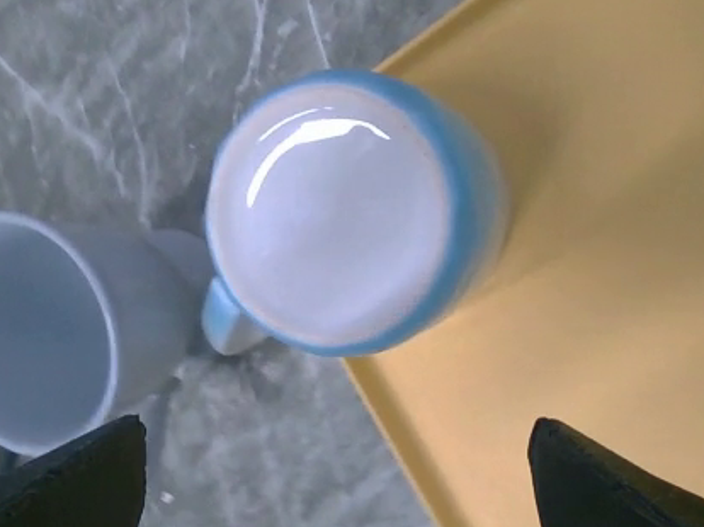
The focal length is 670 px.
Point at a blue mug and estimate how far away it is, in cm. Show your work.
Pixel: (349, 213)
Endpoints: (221, 145), (470, 282)
Size in pixels = sqrt((470 - 221)^2 + (282 - 145)^2) = 284 px
Real size ≈ 8.1 cm
Depth = focal length * real size / size in pixels = 670 * 8.1 / 284 = 19.1 cm
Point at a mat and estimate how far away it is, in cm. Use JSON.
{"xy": [655, 204], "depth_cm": 23.9}
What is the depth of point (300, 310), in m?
0.20
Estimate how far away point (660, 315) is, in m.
0.25
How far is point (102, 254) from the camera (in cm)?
22.5
